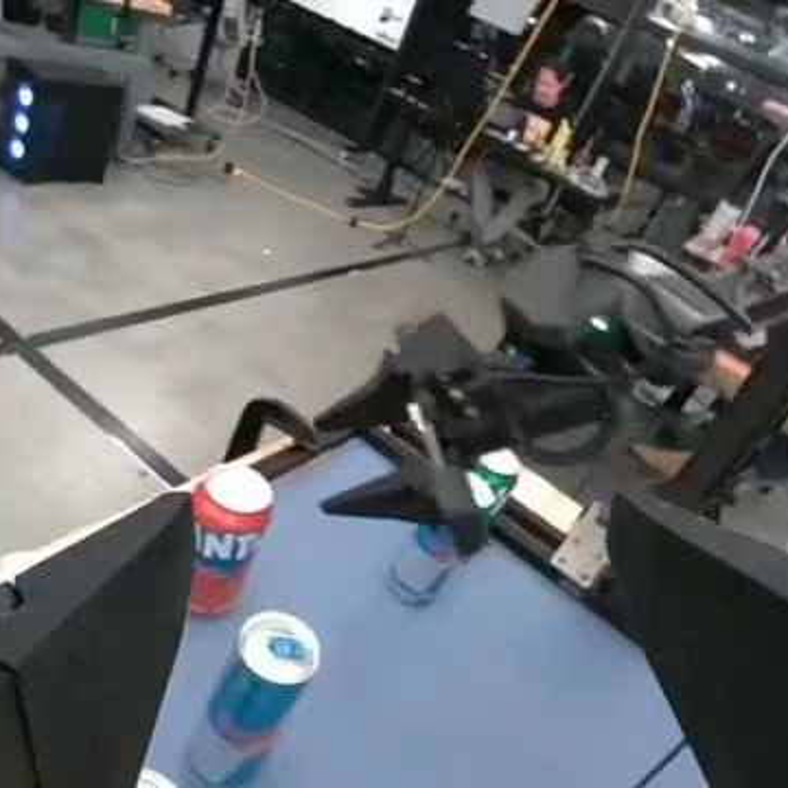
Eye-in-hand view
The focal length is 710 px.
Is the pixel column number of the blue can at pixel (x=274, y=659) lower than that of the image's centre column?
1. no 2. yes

2.

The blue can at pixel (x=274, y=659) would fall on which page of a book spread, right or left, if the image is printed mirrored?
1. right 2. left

1.

